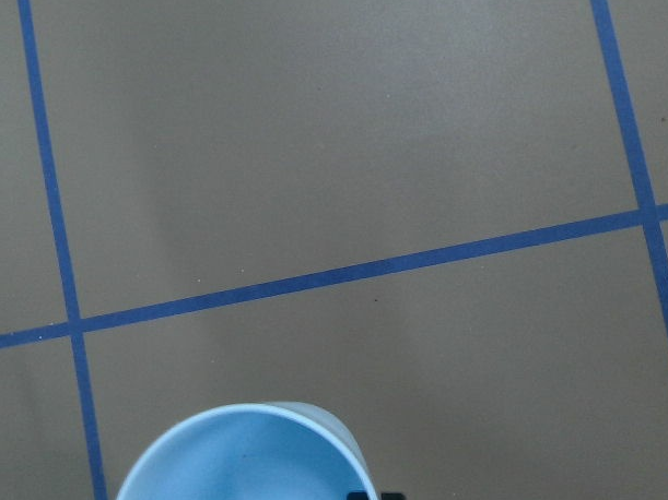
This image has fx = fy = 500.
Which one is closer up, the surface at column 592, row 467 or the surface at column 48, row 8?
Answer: surface at column 592, row 467
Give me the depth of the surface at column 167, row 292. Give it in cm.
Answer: 35.5
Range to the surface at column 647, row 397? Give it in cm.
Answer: 30.8
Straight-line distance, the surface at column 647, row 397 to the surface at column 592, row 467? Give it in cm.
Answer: 5.5
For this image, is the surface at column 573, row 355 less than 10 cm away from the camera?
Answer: no
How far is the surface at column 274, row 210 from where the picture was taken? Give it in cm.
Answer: 34.6
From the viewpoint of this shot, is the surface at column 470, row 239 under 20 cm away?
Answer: no
